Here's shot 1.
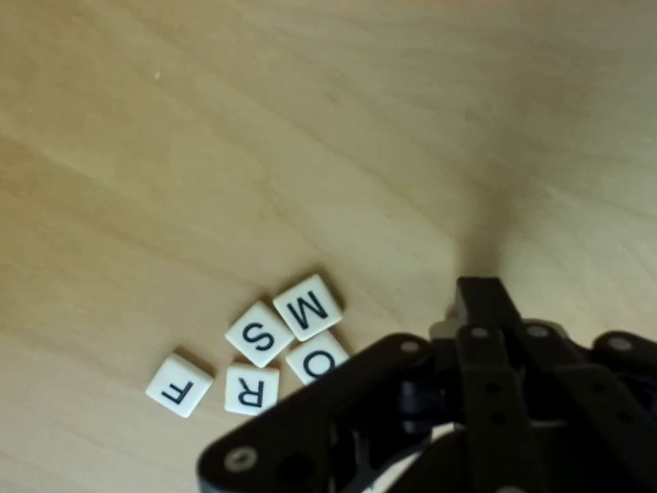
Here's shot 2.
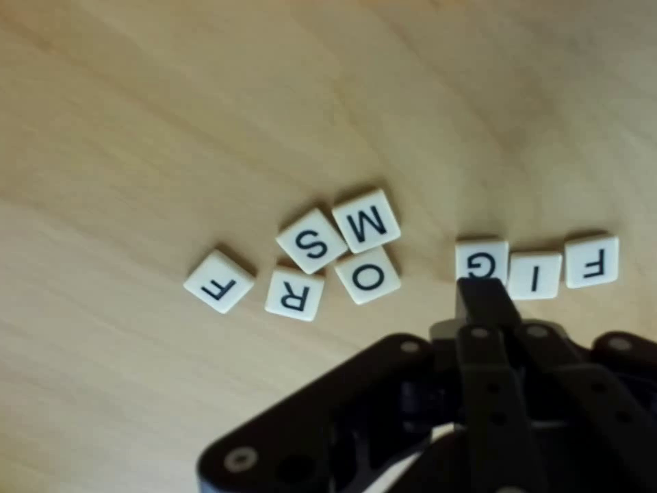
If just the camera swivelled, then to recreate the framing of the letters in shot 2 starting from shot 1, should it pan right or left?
left
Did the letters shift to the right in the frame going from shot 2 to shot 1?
no
